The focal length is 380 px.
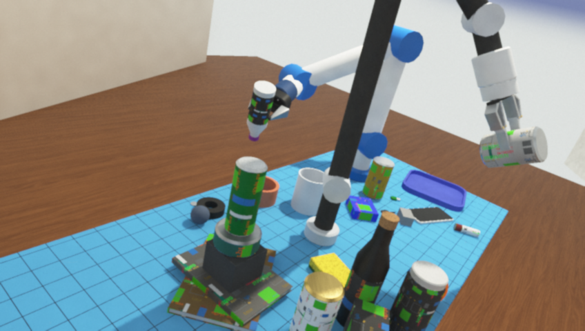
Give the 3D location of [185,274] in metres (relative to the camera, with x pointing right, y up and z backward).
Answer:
(-0.198, -0.201, -0.708)

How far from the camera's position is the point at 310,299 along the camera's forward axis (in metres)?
0.588

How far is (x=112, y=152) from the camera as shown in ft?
8.548

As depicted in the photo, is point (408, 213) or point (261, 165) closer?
point (261, 165)

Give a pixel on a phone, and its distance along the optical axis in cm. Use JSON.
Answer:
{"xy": [430, 215], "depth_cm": 116.3}

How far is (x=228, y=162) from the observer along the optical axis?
286.6cm

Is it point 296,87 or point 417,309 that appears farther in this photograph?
point 296,87

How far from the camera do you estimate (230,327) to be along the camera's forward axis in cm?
63.9

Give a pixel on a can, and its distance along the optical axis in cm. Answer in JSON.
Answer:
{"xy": [235, 243], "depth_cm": 65.3}

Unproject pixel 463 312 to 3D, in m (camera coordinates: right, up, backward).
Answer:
(0.870, -0.748, -1.946)

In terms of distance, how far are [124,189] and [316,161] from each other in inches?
54.82

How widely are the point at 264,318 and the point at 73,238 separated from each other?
0.404 metres

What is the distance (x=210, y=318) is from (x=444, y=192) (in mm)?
1008

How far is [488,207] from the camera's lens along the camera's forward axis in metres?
1.334

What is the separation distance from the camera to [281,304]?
2.342 feet

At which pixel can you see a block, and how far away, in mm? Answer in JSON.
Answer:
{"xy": [405, 216], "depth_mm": 1078}

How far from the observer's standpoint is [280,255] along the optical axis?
842 mm

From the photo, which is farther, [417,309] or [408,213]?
[408,213]

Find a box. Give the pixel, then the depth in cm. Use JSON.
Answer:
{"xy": [233, 267], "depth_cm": 65.5}

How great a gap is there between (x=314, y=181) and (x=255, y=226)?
1.274ft

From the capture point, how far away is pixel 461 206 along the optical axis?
1246 millimetres
